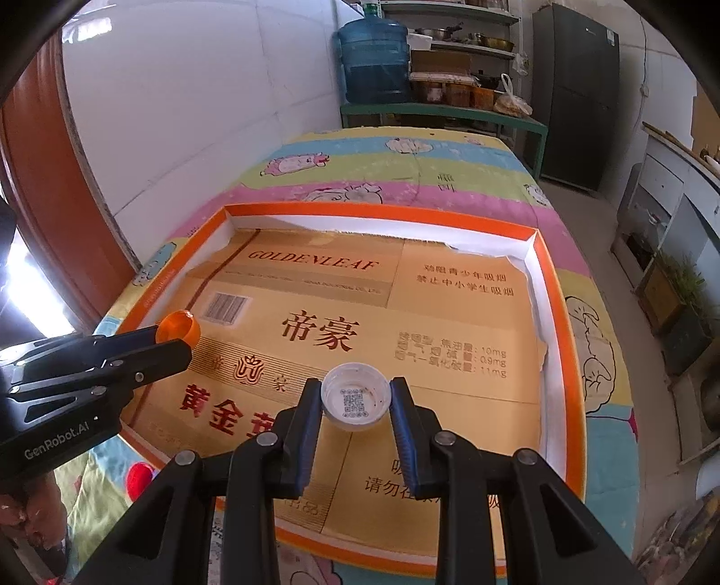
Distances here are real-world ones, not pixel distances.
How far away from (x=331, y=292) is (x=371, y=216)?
8.0cm

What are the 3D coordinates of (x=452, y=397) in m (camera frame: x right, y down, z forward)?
(0.051, 0.044, 0.137)

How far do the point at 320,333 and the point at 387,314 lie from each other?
1.71 inches

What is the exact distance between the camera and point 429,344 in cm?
15.7

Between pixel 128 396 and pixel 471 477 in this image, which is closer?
pixel 471 477

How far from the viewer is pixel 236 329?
175 mm

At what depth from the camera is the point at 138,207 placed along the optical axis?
0.814ft

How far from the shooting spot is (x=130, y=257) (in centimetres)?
25.5

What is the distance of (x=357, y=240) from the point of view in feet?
0.77

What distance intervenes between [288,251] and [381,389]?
0.538 ft

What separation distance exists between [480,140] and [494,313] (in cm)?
51.8

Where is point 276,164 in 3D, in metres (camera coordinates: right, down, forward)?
(-0.141, -0.260, 0.417)

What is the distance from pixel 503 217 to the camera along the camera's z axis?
0.25 m

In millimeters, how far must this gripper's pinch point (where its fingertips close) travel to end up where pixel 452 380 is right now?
53

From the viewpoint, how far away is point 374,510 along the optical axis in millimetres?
106

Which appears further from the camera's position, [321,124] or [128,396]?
[321,124]

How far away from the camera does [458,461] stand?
65 mm

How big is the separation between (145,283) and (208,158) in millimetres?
241

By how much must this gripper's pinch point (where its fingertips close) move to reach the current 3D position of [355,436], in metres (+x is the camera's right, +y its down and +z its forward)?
(-0.002, 0.025, 0.002)

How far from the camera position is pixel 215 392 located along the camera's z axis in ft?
0.49

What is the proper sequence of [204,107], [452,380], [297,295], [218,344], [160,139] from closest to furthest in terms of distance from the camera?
[452,380] < [218,344] < [297,295] < [160,139] < [204,107]

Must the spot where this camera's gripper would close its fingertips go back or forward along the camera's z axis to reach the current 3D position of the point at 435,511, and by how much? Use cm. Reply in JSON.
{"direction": "back", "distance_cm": 2.7}

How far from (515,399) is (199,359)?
0.20 m

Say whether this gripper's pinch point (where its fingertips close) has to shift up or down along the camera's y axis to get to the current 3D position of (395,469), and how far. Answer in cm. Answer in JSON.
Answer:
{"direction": "down", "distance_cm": 3.9}

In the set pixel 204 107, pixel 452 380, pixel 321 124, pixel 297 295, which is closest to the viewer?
pixel 452 380

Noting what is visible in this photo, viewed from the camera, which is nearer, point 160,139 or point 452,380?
point 452,380

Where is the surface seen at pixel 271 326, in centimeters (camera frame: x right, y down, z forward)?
(-5.6, 0.8, 17.4)
